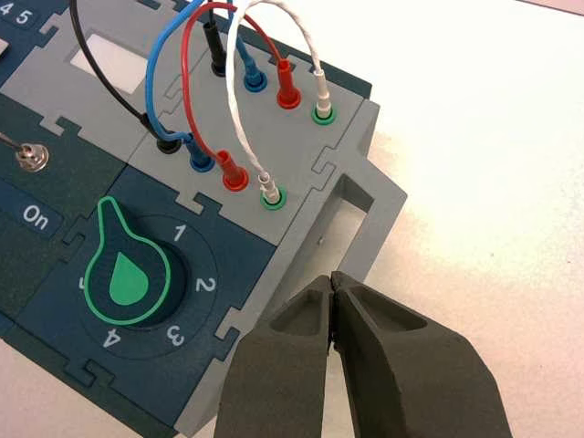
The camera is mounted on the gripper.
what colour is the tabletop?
Off-white
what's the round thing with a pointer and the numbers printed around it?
It's a rotary selector knob.
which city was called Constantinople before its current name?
Istanbul was formerly called Constantinople.
Which is nearest the camera out of the surface at column 417, row 331 and the surface at column 52, row 412?
the surface at column 417, row 331
Does the green knob at column 127, row 273 fall at a range of less than 9 cm from the camera?
nope
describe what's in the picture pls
A gripper's dark fingers are next to a grey and dark blue panel with a numbered dial and black, blue, red and white cables plugged into it, on a pale surface.
Please report the distance between the lens and the surface at column 270, row 214. [centimetres] Round it.
21 cm
